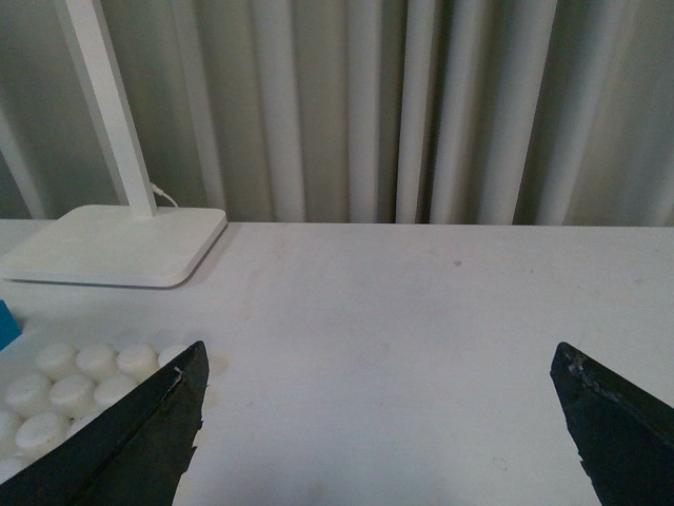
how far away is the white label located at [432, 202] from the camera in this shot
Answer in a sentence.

I can't spot any white label.

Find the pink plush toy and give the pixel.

I can't find the pink plush toy in this picture.

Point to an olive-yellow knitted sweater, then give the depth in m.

I can't tell, because I don't see any olive-yellow knitted sweater.

